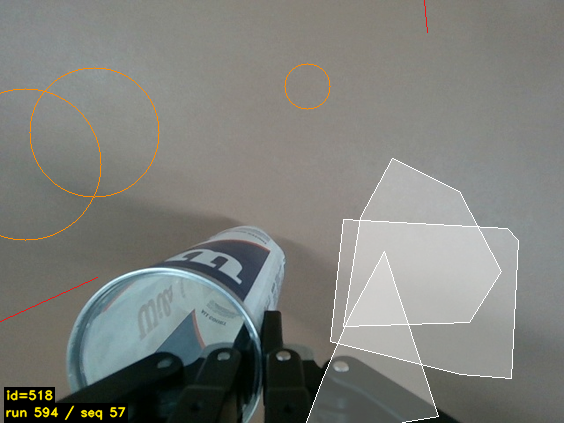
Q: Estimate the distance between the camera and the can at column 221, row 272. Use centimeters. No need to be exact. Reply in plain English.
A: Depth: 15 centimeters.
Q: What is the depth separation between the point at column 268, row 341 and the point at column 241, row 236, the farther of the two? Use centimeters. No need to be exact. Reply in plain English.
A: Around 11 centimeters deeper.
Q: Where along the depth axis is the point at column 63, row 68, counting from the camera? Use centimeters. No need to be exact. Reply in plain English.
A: 35 centimeters from the camera.
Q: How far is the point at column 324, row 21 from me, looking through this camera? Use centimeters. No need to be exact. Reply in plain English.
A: Its depth is about 36 centimeters.
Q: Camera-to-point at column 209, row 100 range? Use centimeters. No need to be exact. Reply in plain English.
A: About 36 centimeters from the camera.
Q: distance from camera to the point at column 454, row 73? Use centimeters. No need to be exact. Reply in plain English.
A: About 37 centimeters from the camera.
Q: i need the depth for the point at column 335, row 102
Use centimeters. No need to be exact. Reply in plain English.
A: Looks like 36 centimeters.
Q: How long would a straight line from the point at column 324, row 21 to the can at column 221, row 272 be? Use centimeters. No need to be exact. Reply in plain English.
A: I get 32 centimeters.
